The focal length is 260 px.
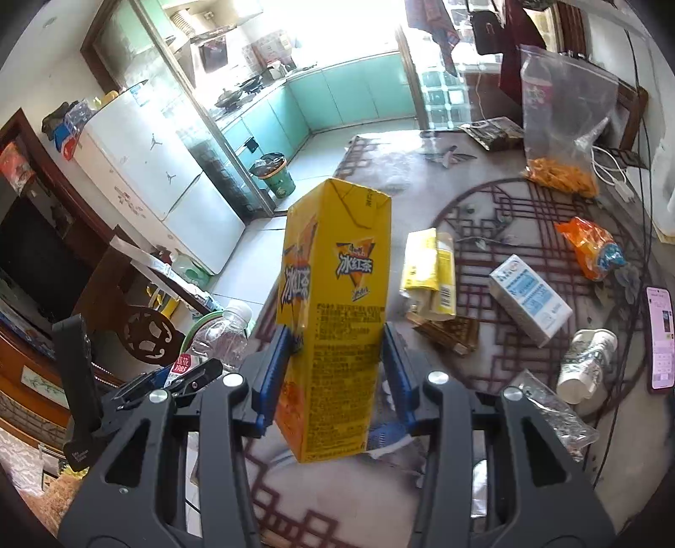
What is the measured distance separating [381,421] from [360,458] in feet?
0.170

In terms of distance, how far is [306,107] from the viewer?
2464 mm

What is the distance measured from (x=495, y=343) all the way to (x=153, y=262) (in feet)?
2.587

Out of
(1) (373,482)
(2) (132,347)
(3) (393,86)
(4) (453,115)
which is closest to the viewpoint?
(1) (373,482)

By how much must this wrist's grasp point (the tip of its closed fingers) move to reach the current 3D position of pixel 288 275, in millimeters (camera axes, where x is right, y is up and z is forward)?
(-24, 31, -7)

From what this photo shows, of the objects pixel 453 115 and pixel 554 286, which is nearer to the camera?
pixel 554 286

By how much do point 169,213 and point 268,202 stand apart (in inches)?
31.30

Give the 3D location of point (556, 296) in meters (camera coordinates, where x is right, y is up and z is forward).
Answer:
(0.257, -0.037, 0.220)

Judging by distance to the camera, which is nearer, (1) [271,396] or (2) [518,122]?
(1) [271,396]

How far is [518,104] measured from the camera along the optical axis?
0.678 meters

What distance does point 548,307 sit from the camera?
8.59 inches

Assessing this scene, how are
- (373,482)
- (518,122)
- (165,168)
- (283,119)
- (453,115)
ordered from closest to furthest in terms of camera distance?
(373,482)
(518,122)
(453,115)
(165,168)
(283,119)

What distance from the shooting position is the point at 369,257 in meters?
0.108

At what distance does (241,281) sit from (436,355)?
5.091ft

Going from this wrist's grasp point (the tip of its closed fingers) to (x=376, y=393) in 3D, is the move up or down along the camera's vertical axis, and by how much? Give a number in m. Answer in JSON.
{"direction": "down", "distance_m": 0.120}

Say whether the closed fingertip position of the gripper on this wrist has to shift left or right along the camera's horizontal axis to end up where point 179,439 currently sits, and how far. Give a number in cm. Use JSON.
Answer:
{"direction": "left", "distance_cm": 5.0}

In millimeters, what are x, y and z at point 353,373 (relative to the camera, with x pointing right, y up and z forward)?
(7, -46, 102)

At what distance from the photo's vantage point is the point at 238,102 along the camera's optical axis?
1964 millimetres

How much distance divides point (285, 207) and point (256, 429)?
200.8cm

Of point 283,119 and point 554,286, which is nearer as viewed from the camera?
point 554,286

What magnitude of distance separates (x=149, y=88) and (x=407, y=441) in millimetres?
2097

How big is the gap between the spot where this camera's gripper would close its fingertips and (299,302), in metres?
0.035

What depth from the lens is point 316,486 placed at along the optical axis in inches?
8.83

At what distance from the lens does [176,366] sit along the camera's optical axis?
0.210m

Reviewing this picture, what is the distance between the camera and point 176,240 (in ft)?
4.925

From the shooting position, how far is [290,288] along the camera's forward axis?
0.390 ft

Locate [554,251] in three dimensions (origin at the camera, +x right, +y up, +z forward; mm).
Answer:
(326, 19, 285)
